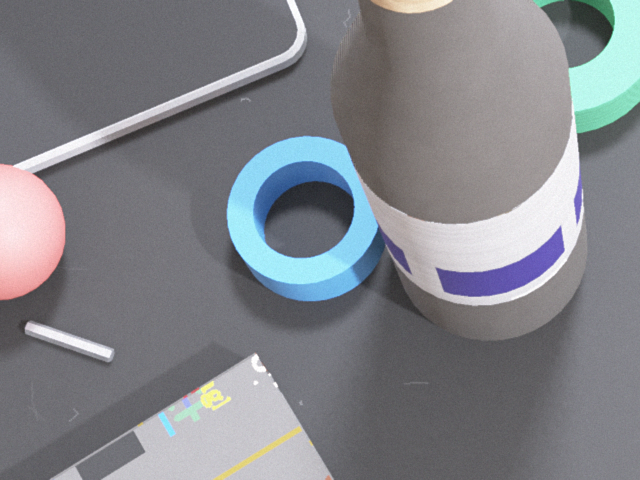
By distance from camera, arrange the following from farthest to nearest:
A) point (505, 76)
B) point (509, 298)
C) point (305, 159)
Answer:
point (305, 159) → point (509, 298) → point (505, 76)

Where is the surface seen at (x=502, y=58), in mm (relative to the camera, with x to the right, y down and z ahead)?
(42, -42, 478)

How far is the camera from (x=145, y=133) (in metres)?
0.674

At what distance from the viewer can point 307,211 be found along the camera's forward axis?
65.7 cm

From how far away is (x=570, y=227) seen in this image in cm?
58.0

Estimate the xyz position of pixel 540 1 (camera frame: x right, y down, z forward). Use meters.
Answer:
(0.071, -0.077, 0.662)

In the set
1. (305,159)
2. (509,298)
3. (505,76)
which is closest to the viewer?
(505,76)

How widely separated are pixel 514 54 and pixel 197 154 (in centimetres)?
20.7

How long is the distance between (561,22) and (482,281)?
0.125 m

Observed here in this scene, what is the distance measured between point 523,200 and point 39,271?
0.594ft

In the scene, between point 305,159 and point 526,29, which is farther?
point 305,159

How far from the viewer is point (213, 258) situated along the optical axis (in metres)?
0.657

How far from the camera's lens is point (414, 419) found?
2.070 ft

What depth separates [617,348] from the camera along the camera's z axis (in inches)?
24.71

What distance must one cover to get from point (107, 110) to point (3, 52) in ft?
0.141

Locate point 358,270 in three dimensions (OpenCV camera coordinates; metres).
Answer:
(0.012, 0.009, 0.637)

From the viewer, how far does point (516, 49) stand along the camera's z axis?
0.482 meters

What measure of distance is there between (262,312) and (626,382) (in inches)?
4.56

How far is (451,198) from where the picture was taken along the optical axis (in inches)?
19.98

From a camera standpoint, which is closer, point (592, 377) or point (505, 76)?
point (505, 76)

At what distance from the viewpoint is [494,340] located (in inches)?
24.98

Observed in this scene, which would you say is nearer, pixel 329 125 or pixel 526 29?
pixel 526 29
